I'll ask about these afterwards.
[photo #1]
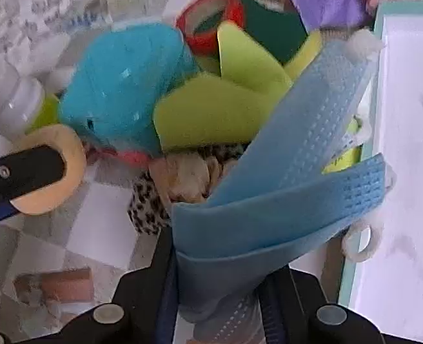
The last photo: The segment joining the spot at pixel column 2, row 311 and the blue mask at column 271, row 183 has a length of 32.0cm.
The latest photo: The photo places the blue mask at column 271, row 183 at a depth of 9.7cm.
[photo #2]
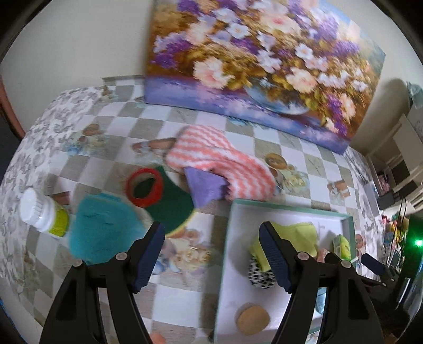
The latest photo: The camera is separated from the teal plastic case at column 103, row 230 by 13.5cm.
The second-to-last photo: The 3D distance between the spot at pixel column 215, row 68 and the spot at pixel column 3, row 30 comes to 46.8cm.
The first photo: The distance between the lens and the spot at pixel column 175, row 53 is 22.8cm.
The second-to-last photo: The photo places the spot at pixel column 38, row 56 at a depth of 46.1cm.
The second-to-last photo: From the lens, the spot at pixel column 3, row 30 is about 55.9cm away.
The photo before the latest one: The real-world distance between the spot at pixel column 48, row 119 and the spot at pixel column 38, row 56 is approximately 19.5cm.
